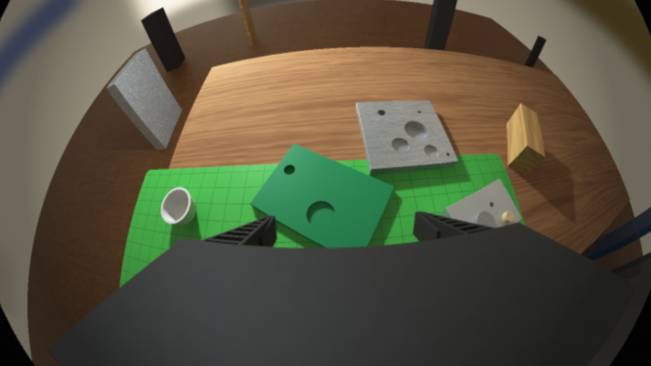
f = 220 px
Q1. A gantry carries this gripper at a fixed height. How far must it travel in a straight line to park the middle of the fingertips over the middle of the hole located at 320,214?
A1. 6cm.

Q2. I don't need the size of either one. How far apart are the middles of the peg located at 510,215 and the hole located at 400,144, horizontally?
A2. 19cm.

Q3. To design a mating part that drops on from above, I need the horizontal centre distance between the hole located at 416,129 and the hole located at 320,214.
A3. 21cm.

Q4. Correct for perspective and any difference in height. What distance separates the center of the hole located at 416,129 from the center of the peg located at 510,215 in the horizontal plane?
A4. 20cm.

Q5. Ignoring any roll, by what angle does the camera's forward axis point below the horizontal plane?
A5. 62°.

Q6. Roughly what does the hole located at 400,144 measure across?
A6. 3cm.

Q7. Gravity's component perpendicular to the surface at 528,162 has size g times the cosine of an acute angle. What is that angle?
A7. 90°.

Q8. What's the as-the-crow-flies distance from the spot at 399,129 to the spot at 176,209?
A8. 39cm.

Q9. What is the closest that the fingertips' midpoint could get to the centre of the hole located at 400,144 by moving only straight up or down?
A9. 19cm.

